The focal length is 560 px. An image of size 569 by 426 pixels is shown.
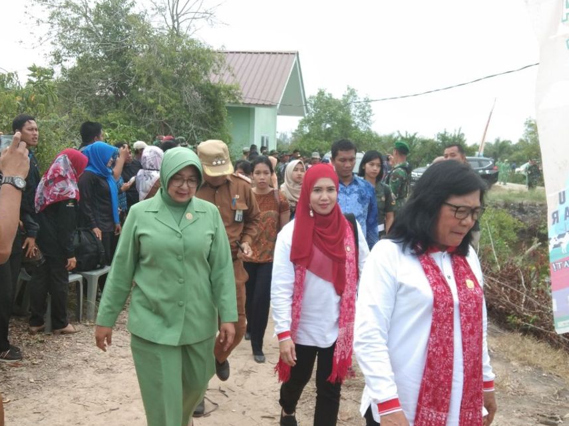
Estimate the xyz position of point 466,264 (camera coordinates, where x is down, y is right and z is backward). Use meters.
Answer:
(0.22, 0.77, -2.35)

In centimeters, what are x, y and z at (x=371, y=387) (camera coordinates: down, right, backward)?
(66, 33, -212)

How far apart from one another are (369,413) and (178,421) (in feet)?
3.82

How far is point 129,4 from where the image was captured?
1757 cm

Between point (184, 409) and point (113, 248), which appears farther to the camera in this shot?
point (113, 248)

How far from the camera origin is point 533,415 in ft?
14.3

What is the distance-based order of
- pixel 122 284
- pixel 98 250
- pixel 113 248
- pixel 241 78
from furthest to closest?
pixel 241 78 > pixel 113 248 > pixel 98 250 > pixel 122 284

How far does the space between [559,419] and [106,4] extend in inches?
665

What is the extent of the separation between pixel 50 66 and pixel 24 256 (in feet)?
45.9

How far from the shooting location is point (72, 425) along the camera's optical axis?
12.6 feet

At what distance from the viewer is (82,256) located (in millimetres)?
5909

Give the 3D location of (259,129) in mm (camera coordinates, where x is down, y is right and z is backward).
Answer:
(-3487, -1055, -23572)

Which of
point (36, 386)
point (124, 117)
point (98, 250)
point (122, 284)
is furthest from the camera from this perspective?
point (124, 117)

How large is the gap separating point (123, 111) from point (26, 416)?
13.5 metres

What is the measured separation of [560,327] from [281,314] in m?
2.33

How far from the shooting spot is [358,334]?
2229mm

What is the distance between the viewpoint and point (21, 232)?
504 cm

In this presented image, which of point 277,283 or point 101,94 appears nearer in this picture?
point 277,283

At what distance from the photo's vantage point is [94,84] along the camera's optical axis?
54.3ft

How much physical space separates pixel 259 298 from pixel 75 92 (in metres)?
13.5

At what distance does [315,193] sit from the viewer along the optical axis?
3355 millimetres

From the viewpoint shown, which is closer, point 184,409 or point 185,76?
point 184,409

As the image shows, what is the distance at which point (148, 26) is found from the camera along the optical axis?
16487 millimetres
